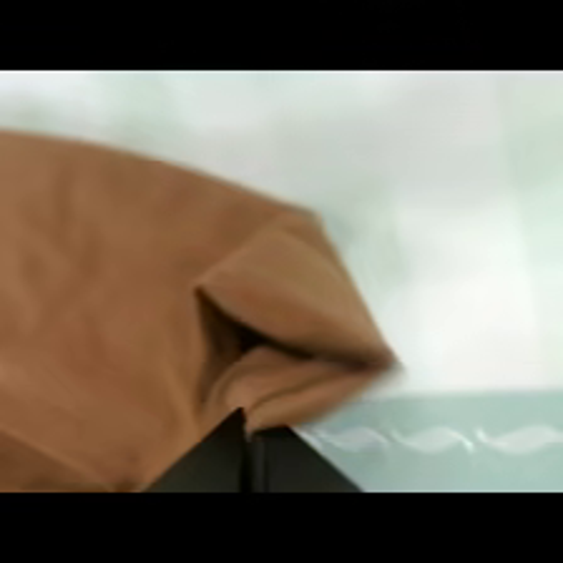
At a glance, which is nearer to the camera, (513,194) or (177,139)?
(513,194)

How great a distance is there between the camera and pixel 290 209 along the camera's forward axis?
0.237 metres

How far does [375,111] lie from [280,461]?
0.131 metres

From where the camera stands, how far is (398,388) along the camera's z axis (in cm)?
23.9

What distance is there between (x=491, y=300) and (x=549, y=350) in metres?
0.026

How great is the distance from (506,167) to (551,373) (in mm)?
75

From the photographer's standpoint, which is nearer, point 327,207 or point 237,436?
point 237,436

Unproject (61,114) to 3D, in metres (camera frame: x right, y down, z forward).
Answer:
(-0.091, -0.099, 0.287)

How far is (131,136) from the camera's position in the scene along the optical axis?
270 mm

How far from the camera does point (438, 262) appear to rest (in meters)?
0.211

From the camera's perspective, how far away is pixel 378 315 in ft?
0.766

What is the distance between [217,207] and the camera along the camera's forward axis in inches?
9.64

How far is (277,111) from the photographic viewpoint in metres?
0.229

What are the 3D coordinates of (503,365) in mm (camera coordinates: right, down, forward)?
(95, 19, 212)

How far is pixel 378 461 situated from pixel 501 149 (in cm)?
14.0

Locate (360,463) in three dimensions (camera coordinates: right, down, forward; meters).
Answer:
(0.053, 0.069, 0.262)

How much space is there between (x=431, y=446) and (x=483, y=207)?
4.00 inches

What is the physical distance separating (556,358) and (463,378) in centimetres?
3.3

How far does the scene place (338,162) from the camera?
0.222 meters

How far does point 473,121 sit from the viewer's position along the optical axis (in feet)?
0.617
